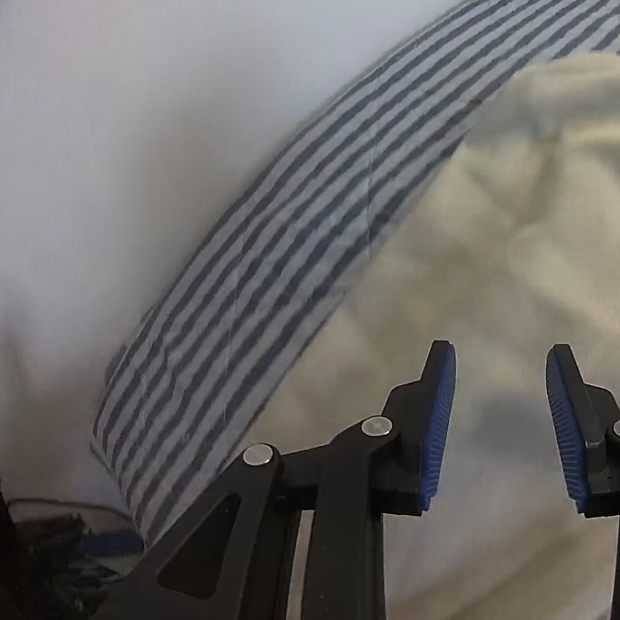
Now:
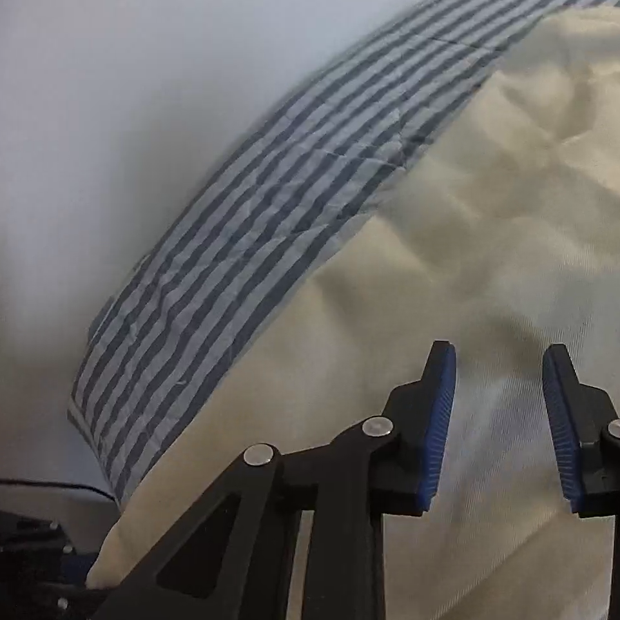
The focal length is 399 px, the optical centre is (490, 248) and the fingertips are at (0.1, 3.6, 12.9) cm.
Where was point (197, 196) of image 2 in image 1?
[193, 256]
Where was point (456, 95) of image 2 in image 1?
[424, 164]
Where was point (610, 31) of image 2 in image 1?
[585, 87]
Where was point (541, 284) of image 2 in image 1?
[478, 392]
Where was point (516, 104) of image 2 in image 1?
[478, 185]
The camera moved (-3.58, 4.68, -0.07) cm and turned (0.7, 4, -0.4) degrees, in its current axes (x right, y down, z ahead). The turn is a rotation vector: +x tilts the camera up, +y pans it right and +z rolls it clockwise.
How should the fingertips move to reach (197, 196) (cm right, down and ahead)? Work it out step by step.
In image 1: (193, 256)
Lens distortion: too large to triangulate
Estimated depth ≈ 23.8 cm
Right of the camera ≈ -22.0 cm
Down from the camera ≈ -4.0 cm
From the fingertips = (right, down, depth) - fingertips = (-22.0, -4.0, 23.8) - (0.1, 3.6, 12.9) = (-22.1, -7.6, 10.9) cm
Is that point where the fingertips would close? no
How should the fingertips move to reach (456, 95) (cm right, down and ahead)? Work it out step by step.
In image 1: (424, 164)
Lens distortion: too large to triangulate
Estimated depth ≈ 23.6 cm
Right of the camera ≈ -2.1 cm
Down from the camera ≈ -9.6 cm
From the fingertips = (right, down, depth) - fingertips = (-2.1, -9.6, 23.6) - (0.1, 3.6, 12.9) = (-2.2, -13.2, 10.7) cm
Is that point where the fingertips would close? no
